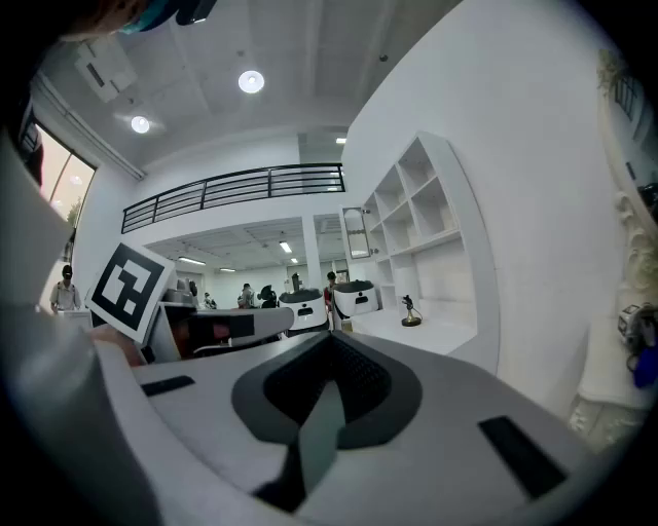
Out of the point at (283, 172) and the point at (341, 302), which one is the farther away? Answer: The point at (283, 172).
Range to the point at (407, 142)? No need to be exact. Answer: 1.1 meters.
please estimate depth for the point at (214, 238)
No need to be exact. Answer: 3.3 meters.
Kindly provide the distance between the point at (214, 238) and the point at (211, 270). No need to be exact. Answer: 2.8 meters.
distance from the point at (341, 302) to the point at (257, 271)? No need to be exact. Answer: 4.7 meters.
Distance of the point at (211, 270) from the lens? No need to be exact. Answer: 5.2 meters.
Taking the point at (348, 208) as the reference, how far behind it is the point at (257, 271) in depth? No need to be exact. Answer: 3.9 meters.
